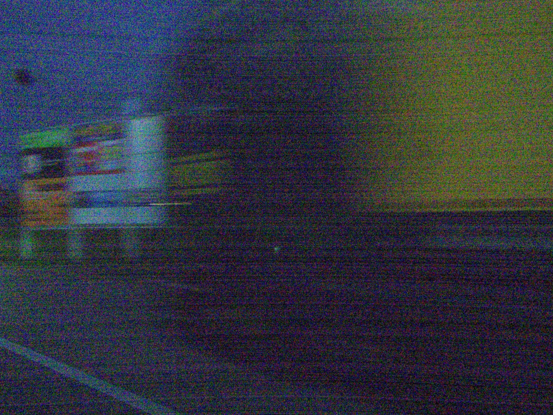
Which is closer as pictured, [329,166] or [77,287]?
[329,166]

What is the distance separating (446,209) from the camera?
85.3 inches

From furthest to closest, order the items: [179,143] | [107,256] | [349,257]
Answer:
[107,256] > [179,143] > [349,257]

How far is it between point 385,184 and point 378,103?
57cm

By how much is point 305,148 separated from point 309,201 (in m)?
0.42

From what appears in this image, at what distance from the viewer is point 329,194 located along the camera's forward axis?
276 centimetres

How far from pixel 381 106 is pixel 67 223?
34.1 feet

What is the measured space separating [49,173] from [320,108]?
10365 mm

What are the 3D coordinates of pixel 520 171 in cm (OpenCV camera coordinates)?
(146, -20, 202)

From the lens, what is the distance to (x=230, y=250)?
3.34m

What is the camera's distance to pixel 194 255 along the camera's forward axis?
369 centimetres

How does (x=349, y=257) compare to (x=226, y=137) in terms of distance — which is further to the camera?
(x=226, y=137)

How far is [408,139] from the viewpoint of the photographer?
7.80 ft

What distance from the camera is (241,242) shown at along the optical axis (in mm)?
3283

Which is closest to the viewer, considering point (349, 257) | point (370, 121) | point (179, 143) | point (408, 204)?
point (408, 204)

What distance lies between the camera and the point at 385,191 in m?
2.47

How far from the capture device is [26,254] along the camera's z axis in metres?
10.6

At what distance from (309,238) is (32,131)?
11.3m

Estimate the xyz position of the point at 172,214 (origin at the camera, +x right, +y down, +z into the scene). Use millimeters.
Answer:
(-1170, 73, 3837)

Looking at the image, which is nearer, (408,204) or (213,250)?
(408,204)

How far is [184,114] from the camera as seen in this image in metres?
3.73

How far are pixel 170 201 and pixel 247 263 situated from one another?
3.81ft

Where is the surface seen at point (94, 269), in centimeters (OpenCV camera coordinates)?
(-436, 144, 814)
